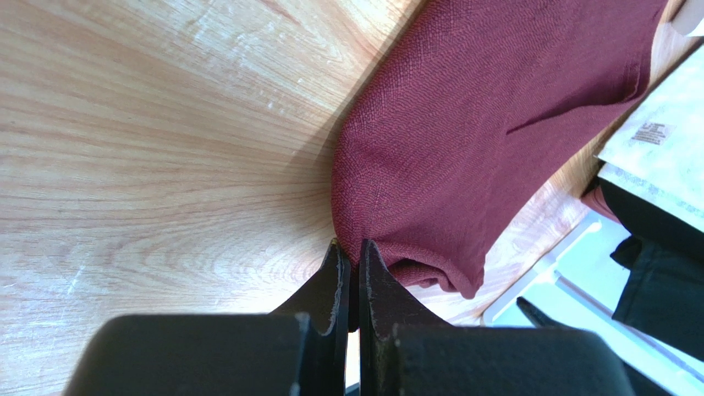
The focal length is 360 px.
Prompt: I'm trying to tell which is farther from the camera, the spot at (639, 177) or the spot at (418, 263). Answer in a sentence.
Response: That's the spot at (639, 177).

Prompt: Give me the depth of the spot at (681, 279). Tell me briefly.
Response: Roughly 35.1 cm from the viewpoint.

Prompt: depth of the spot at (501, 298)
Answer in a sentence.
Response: That's 65.1 cm.

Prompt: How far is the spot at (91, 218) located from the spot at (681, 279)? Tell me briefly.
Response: approx 47.5 cm

